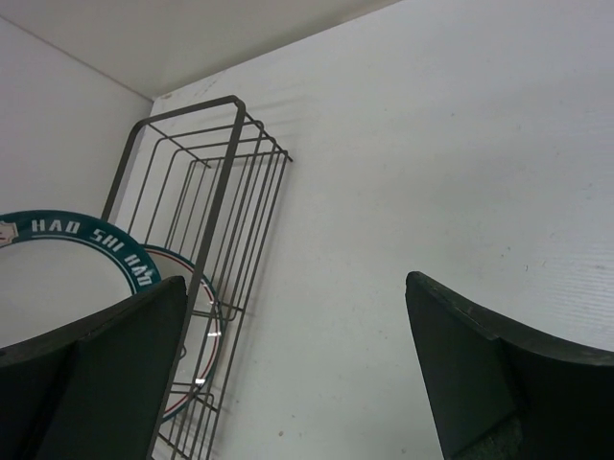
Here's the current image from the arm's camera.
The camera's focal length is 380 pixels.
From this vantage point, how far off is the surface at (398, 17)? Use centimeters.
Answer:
Around 42.6 cm.
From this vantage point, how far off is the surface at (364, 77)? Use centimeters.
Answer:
Around 43.4 cm.
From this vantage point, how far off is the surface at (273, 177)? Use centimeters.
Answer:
Around 48.3 cm.
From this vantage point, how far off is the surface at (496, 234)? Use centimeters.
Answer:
Around 29.5 cm.
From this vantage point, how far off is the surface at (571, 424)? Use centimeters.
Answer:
Around 5.7 cm.
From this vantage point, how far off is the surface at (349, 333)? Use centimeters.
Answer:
Around 34.9 cm.
